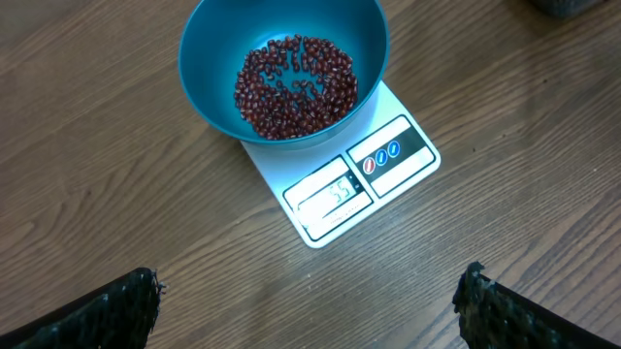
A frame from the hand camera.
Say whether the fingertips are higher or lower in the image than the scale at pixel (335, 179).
lower
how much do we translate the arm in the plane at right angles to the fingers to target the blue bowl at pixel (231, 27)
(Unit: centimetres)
7.4 to the left, 6.7 up
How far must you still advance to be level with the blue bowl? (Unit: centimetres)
25.1
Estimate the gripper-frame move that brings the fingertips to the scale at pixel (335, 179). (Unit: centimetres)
2.3 to the right, 6.3 down, 19.5 forward
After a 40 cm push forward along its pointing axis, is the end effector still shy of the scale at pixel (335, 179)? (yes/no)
no
